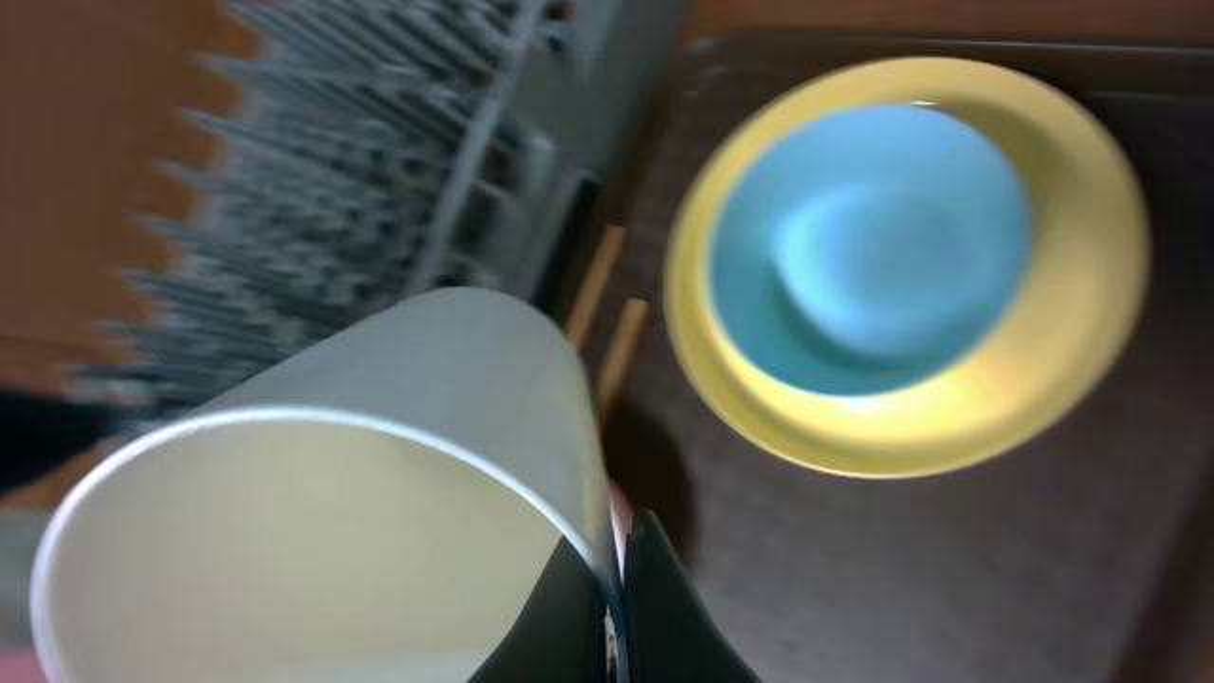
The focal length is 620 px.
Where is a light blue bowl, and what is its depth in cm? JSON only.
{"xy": [875, 238], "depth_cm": 27.6}
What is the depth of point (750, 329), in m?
0.274
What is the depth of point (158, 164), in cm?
65.4
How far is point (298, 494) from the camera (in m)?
0.108
